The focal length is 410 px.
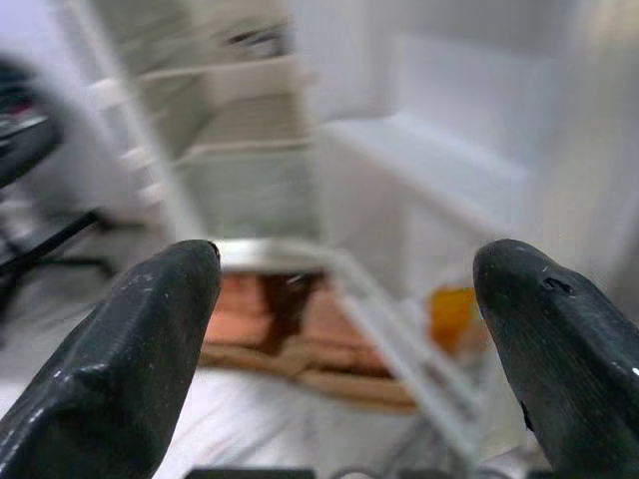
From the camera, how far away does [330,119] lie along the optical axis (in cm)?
52.6

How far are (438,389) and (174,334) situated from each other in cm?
54.9

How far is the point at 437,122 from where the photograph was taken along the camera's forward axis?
0.45 m

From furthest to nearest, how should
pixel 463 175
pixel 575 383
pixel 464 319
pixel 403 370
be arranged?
pixel 403 370 > pixel 464 319 > pixel 463 175 > pixel 575 383

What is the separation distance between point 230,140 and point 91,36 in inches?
11.65

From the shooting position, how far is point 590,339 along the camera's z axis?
61 mm

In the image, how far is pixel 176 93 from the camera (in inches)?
34.32

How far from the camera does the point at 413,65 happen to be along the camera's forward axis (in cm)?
45.0

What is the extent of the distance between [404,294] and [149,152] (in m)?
0.56

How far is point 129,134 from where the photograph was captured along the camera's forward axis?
75.5 cm

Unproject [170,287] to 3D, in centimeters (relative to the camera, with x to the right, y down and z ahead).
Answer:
(-2.7, 0.9, 7.2)

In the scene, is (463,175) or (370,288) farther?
(370,288)

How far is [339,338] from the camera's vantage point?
2.765 ft

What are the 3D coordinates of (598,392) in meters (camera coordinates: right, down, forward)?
(0.041, 0.023, 0.060)

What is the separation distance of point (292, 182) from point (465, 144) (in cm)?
50.1

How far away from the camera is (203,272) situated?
0.09 metres

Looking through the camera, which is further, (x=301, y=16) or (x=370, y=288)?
(x=370, y=288)

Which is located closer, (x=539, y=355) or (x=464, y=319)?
(x=539, y=355)

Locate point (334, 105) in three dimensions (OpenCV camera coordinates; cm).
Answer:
(1.7, -16.9, 51.5)

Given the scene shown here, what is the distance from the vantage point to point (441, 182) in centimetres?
39.0

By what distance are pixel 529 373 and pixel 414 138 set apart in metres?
0.41

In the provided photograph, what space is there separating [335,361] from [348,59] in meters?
0.62

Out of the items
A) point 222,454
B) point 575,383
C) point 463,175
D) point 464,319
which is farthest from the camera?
point 222,454
